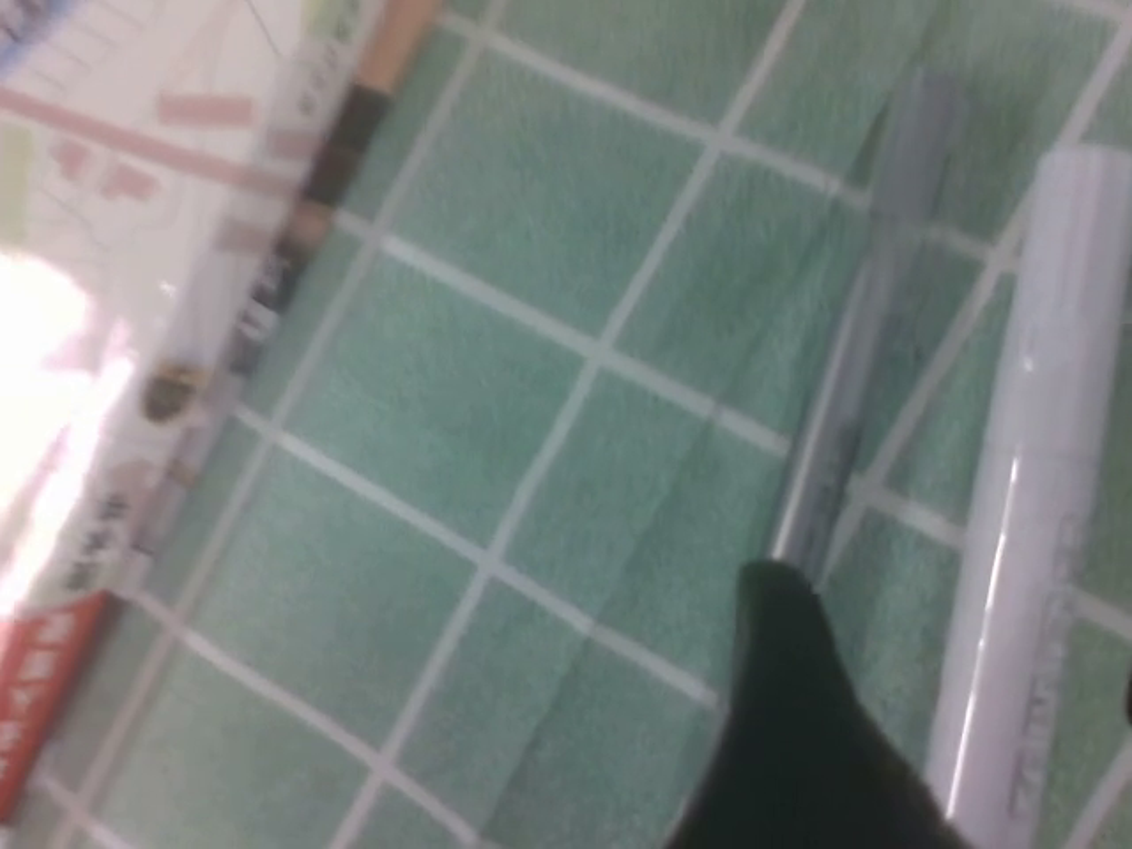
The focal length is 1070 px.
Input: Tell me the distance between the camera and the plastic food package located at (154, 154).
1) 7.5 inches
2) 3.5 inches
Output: 1) 7.5 inches
